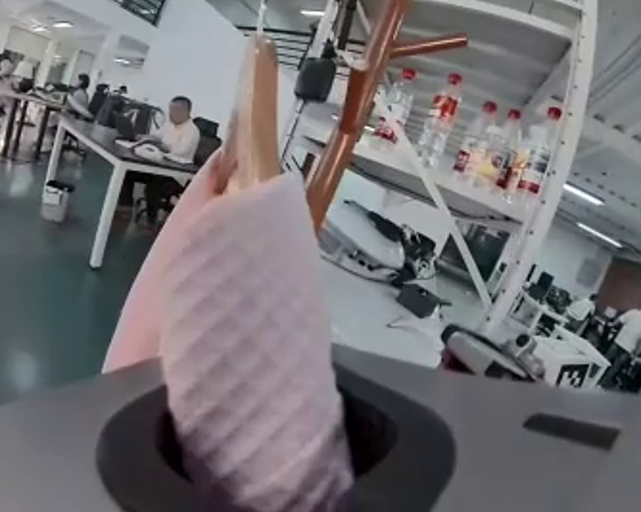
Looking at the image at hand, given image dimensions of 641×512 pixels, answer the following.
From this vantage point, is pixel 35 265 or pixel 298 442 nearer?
pixel 298 442

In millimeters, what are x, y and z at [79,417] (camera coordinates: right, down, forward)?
(-59, 46, 57)

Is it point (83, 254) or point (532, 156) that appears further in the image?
point (83, 254)

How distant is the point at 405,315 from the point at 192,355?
0.993 m

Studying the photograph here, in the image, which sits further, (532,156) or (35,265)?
(35,265)

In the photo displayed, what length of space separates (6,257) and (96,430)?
198.3cm

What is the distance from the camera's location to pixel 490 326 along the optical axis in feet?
1.824

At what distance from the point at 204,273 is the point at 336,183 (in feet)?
0.941

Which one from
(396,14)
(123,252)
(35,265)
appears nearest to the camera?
(396,14)

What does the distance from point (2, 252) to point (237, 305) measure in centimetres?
204.5

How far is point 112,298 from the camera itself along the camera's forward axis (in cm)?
139.2

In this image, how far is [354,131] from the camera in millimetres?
317

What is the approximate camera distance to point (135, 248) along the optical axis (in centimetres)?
194.7

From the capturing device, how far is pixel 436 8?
1.847 ft

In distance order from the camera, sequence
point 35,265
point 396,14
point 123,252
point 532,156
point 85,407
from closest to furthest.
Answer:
point 85,407 → point 396,14 → point 532,156 → point 35,265 → point 123,252

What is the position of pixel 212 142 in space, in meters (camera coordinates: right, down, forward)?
(-1.100, -1.154, 2.665)

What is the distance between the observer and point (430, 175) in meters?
0.608

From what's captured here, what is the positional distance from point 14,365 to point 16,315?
300mm

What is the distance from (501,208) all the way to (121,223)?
2.630 metres

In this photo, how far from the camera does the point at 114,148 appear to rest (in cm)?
139.1

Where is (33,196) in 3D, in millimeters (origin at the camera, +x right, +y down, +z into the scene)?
(-2405, -406, 1693)

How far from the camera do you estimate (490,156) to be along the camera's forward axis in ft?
1.886

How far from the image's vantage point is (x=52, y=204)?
154.3 cm
